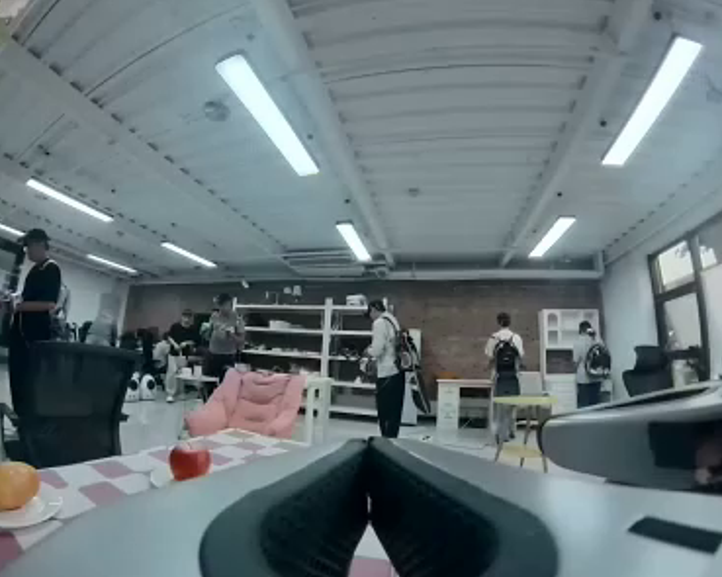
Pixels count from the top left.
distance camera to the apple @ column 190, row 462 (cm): 45
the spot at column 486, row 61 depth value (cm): 157
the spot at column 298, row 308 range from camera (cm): 520
